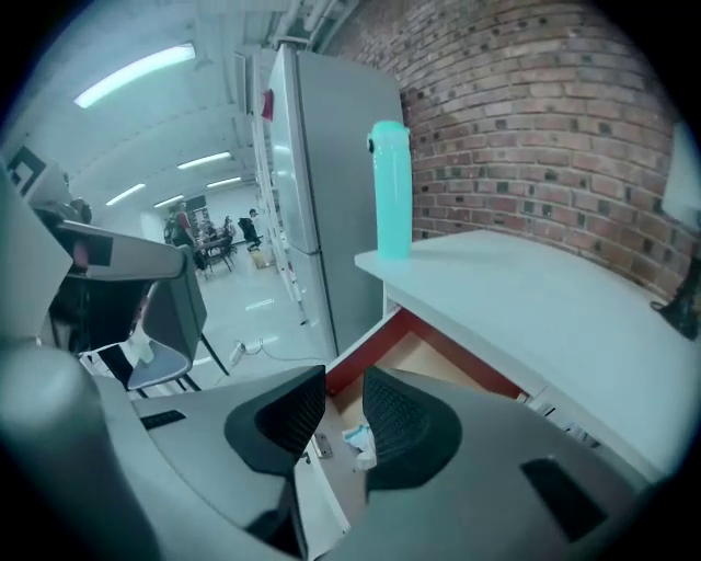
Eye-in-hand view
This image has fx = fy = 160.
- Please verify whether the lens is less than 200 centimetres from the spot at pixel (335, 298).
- yes
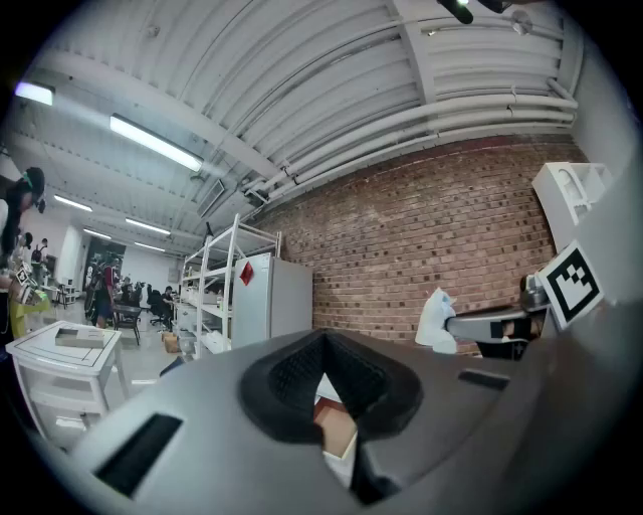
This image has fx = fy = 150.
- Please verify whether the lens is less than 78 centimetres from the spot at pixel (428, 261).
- no
